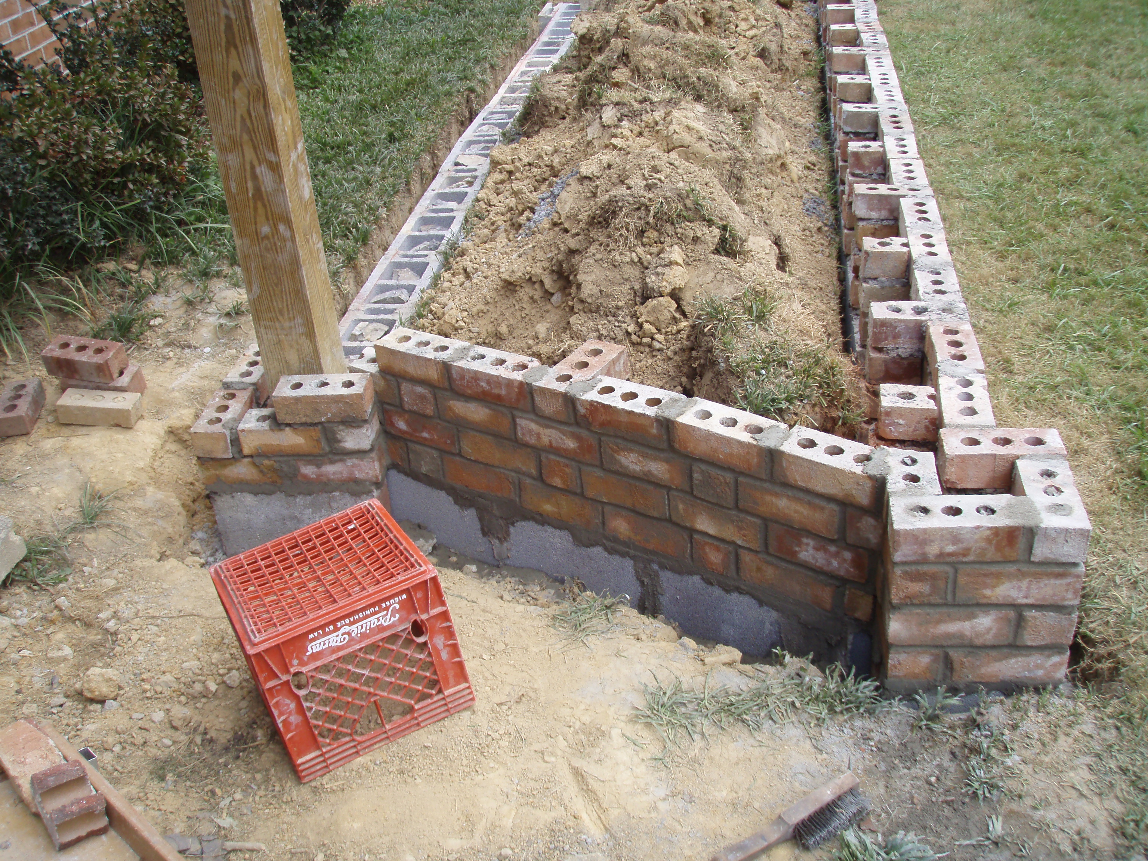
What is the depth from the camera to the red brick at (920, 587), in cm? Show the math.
Edges: (888, 583), (948, 583)
Real size parallel to the image plane ~ 17.1 cm
Apparent size = 948 - 888 = 60 px
Focal length ~ 920 px
Depth = focal length * real size / apparent size = 920 * 17.1 / 60 = 262.2 cm
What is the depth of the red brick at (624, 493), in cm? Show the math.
Edges: (582, 481), (666, 504)
Real size parallel to the image plane ~ 32.0 cm
Apparent size = sqrt((666 - 582)**2 + (504 - 481)**2) = 87 px
Depth = focal length * real size / apparent size = 920 * 32.0 / 87 = 338.4 cm
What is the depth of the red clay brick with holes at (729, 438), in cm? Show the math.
Edges: (681, 414), (777, 445)
Real size parallel to the image plane ~ 33.1 cm
Apparent size = sqrt((777 - 681)**2 + (445 - 414)**2) = 101 px
Depth = focal length * real size / apparent size = 920 * 33.1 / 101 = 301.5 cm
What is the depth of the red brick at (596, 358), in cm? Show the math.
Edges: (552, 368), (630, 365)
Real size parallel to the image plane ~ 29.5 cm
Apparent size = sqrt((630 - 552)**2 + (368 - 365)**2) = 78 px
Depth = focal length * real size / apparent size = 920 * 29.5 / 78 = 347.9 cm
